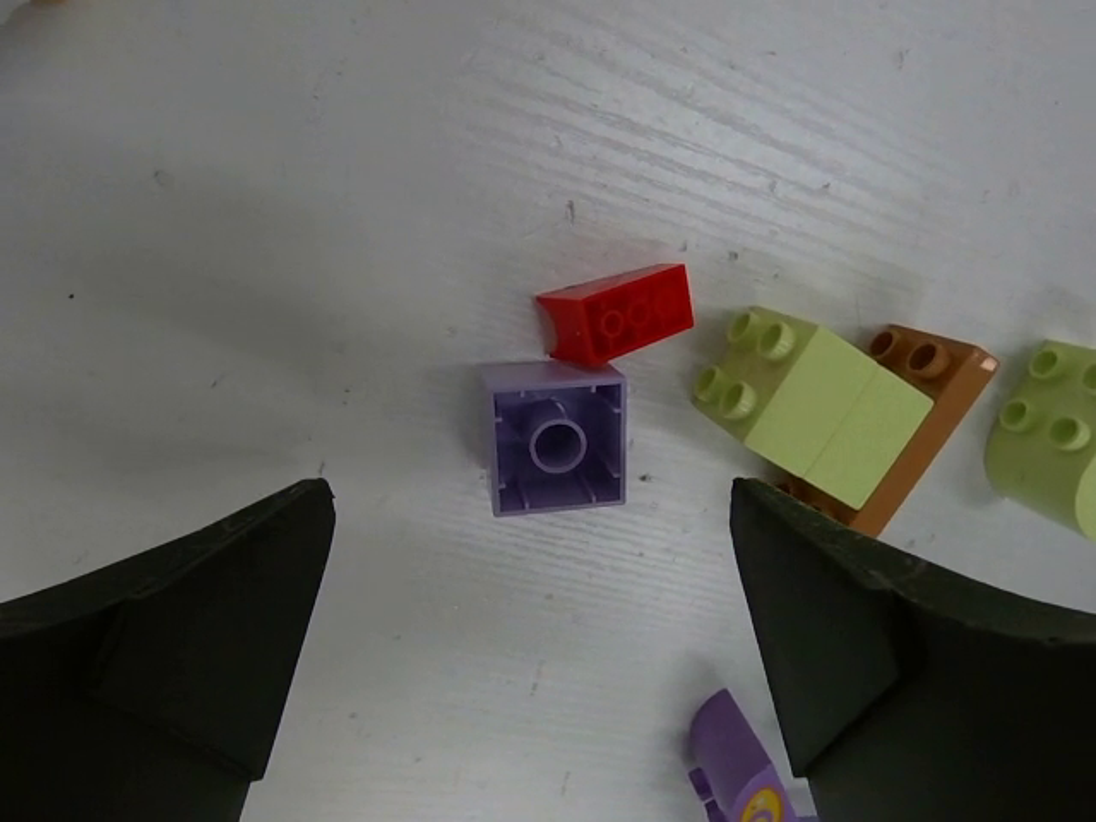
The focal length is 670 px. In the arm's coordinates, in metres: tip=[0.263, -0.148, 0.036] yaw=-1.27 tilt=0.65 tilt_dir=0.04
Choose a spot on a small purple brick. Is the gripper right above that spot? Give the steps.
Small purple brick: pixel (553, 411)
Going straight down, the gripper lands at: (519, 476)
Offset right in the picture: about 0.008 m
Offset up in the picture: about 0.016 m
Picture right, in the arm's axes = (cos(yaw), sin(yaw)) = (cos(-1.27), sin(-1.27)) = (0.296, -0.955)
Picture up, in the arm's axes = (-sin(yaw), cos(yaw)) = (0.955, 0.296)
Move = offset right * picture right + offset up * picture up = 0.008 * (0.296, -0.955) + 0.016 * (0.955, 0.296) = (0.018, -0.003) m
New position = tip + move = (0.263, -0.148) + (0.018, -0.003) = (0.281, -0.151) m
Length of the move = sqrt(0.018^2 + (-0.003)^2) = 0.018 m
Lined up (within 0.02 m)? 0.018 < 0.02, so yes
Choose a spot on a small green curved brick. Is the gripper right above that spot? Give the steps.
Small green curved brick: pixel (1040, 449)
Going straight down, the gripper lands at: (519, 476)
Offset right in the picture: about 0.146 m
Offset up in the picture: about -0.003 m
Picture right, in the arm's axes = (cos(yaw), sin(yaw)) = (cos(-1.27), sin(-1.27)) = (0.296, -0.955)
Picture up, in the arm's axes = (-sin(yaw), cos(yaw)) = (0.955, 0.296)
Move = offset right * picture right + offset up * picture up = 0.146 * (0.296, -0.955) + (-0.003) * (0.955, 0.296) = (0.040, -0.140) m
New position = tip + move = (0.263, -0.148) + (0.040, -0.140) = (0.303, -0.288) m
Length of the move = sqrt(0.040^2 + (-0.140)^2) = 0.146 m
Lined up (within 0.02 m)? 0.146 >= 0.02, so no
